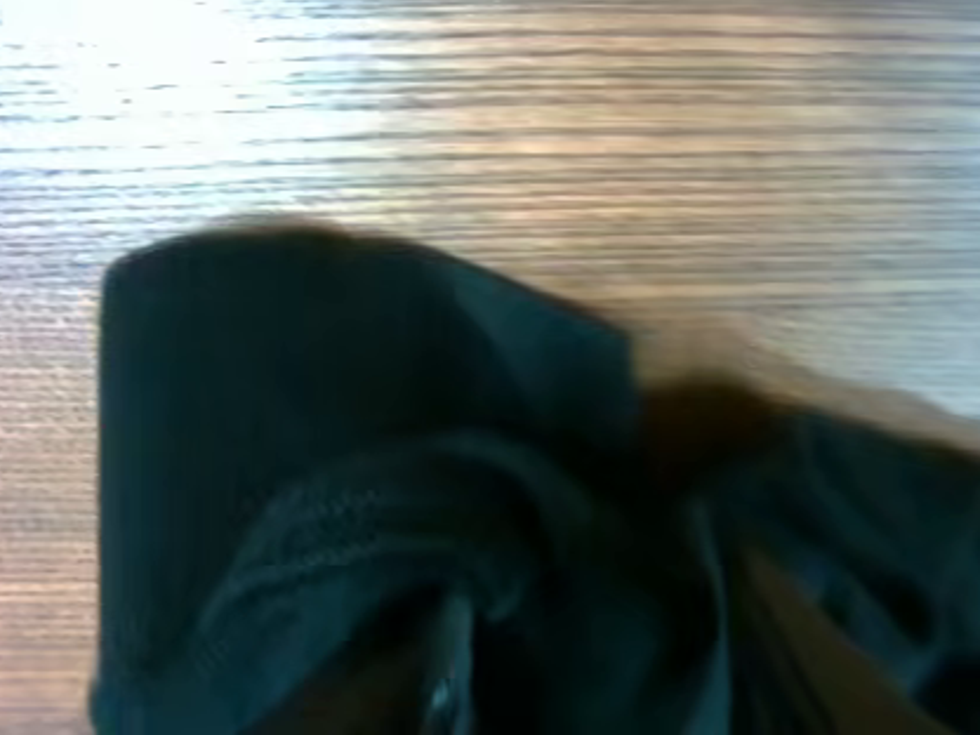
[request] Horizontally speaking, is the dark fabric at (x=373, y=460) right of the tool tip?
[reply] Nope.
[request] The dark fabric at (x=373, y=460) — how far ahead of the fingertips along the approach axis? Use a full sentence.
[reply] Only counting the approach direction, the dark fabric at (x=373, y=460) is forward of the fingertip plane by 4.0 centimetres.
